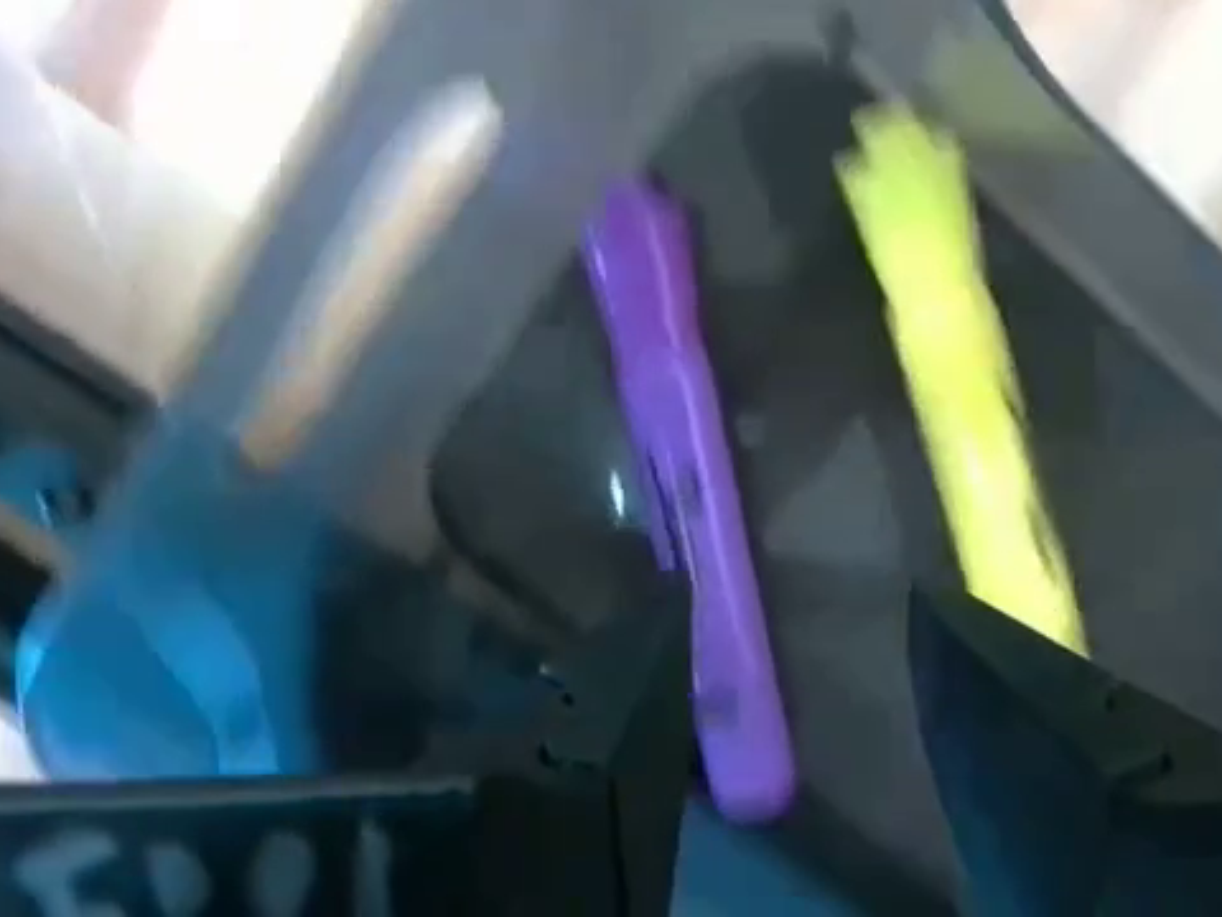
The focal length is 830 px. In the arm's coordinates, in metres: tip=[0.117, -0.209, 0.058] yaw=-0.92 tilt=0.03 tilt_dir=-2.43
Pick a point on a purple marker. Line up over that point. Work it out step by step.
Purple marker: pixel (663, 459)
Going straight down, the gripper lands at: (789, 467)
Gap right in the image ≈ -0.023 m
Gap up in the image ≈ 0.005 m
Image right, in the arm's axes = (cos(yaw), sin(yaw)) = (cos(-0.92), sin(-0.92)) = (0.606, -0.796)
Image up, in the arm's axes = (-sin(yaw), cos(yaw)) = (0.796, 0.606)
Move = gap right × image right + gap up × image up = -0.023 × (0.606, -0.796) + 0.005 × (0.796, 0.606) = (-0.010, 0.021) m
Goal = tip + move = (0.117, -0.209) + (-0.010, 0.021) = (0.107, -0.188) m
Distance to move = √((-0.010)² + 0.021²) = 0.023 m
Lined up to begin with (within 0.02 m)? 0.023 ≥ 0.02, so no
